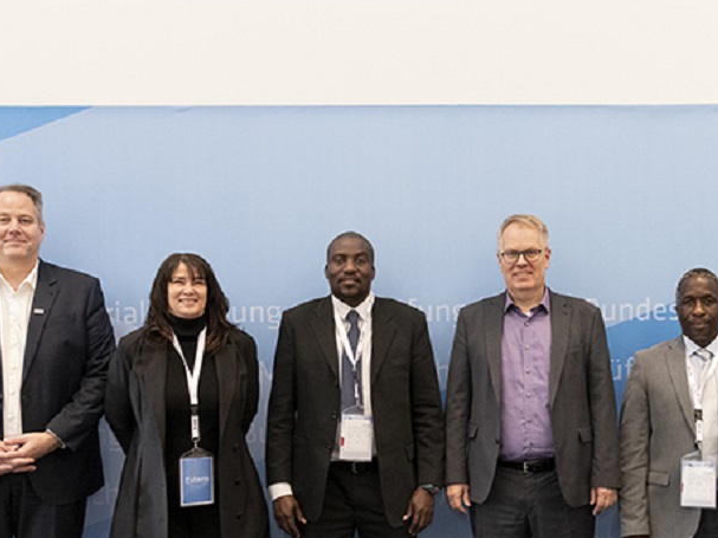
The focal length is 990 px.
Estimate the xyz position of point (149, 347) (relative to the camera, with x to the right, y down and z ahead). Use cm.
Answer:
(-80, 30, 384)

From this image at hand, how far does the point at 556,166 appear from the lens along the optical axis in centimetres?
451

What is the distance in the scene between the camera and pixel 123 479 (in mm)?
3873

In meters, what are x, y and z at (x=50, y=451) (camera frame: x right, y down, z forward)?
(-1.21, 0.71, 3.92)

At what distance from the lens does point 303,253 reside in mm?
4504

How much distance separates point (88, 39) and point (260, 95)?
2.65ft

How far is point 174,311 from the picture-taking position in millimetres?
3855

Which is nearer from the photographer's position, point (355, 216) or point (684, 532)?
point (684, 532)

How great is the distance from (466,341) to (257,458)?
3.78 ft

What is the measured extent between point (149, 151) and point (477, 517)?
7.04ft

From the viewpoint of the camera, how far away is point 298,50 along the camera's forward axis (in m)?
4.50

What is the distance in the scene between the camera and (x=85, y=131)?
176 inches

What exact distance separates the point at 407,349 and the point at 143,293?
1.28 meters

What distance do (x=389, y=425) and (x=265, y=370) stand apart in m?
0.80

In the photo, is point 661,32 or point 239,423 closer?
point 239,423

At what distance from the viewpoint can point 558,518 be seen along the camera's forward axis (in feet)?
12.9

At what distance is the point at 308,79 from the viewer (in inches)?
178

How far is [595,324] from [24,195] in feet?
7.76

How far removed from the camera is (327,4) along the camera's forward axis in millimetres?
4492

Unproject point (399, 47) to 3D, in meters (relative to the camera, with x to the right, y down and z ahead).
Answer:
(0.18, -1.01, 4.51)
